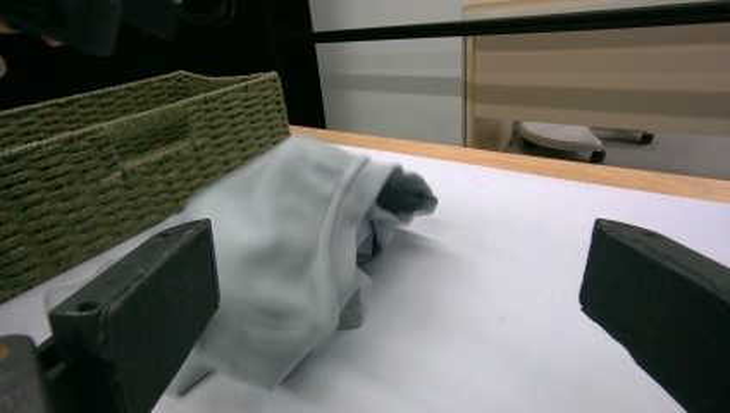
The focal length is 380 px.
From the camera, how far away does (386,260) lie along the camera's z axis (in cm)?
31.3

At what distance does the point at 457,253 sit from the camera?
0.309 metres

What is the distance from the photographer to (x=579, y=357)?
0.212 meters

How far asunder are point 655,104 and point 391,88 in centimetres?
94.9

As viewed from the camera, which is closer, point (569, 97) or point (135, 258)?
point (135, 258)

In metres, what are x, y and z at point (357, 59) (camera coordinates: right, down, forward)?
(-0.032, -0.658, 1.676)

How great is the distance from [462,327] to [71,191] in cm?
36.9

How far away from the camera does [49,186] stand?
33.8 centimetres

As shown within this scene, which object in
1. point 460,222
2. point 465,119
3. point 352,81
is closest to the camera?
point 460,222

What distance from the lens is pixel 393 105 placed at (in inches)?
66.38

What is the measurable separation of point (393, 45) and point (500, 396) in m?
1.546

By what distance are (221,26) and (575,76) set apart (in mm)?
1353

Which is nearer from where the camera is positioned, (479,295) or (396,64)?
(479,295)

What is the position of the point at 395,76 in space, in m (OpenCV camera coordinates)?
(0.133, -0.558, 1.610)

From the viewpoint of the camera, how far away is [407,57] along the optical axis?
1.534 meters

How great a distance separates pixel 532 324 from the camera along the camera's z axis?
23.7cm

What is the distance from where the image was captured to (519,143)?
1.980m
